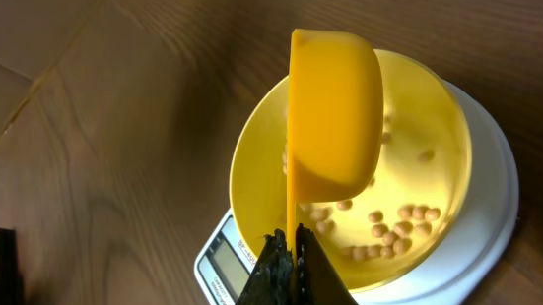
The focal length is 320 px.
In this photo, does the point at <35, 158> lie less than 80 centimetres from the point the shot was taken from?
yes
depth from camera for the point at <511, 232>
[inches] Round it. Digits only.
6
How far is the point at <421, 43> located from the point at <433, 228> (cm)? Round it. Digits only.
16
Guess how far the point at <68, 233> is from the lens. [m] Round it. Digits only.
0.43
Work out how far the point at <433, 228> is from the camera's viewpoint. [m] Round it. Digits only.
0.14
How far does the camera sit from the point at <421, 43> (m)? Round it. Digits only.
0.24
